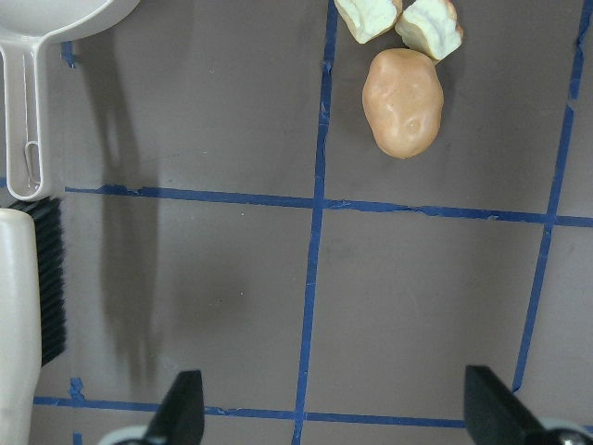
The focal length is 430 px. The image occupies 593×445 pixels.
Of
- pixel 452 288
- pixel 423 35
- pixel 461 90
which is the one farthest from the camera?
pixel 452 288

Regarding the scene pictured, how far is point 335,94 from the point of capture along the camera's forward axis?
0.41 metres

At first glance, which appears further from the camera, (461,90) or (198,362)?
(198,362)

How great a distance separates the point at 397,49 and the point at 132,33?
0.787 ft

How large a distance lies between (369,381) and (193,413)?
0.37 metres

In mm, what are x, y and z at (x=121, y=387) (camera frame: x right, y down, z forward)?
(-192, 178, 467)

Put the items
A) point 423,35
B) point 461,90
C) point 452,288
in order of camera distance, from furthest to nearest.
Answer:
point 452,288 → point 461,90 → point 423,35

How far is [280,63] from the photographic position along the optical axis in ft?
1.32

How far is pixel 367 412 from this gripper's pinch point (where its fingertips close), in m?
0.36

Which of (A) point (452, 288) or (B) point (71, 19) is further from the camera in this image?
(A) point (452, 288)

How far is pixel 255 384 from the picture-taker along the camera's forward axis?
468 millimetres

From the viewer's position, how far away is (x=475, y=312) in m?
0.46

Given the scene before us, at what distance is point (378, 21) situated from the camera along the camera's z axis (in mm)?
359

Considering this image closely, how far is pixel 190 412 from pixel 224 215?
0.31 m

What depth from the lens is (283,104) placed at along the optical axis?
409 mm

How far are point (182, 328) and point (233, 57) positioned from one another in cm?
27.7

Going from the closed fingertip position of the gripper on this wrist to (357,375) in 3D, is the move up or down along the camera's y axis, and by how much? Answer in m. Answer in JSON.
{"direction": "down", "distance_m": 0.108}

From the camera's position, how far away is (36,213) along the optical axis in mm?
358

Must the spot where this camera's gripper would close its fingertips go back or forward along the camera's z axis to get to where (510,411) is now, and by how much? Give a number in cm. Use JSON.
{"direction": "back", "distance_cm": 4.6}

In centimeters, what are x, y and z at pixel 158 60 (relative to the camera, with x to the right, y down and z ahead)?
(-12.9, -15.0, 40.0)

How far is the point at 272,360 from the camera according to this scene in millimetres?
462

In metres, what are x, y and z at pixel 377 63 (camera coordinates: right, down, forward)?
(0.067, -0.135, 0.367)

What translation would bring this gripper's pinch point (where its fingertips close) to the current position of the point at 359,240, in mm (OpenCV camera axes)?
(50, -39, 277)

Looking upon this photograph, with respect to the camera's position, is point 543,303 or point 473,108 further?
point 543,303

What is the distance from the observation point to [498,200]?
430mm

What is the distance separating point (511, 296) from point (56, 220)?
1.481 feet

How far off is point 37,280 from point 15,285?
0.060ft
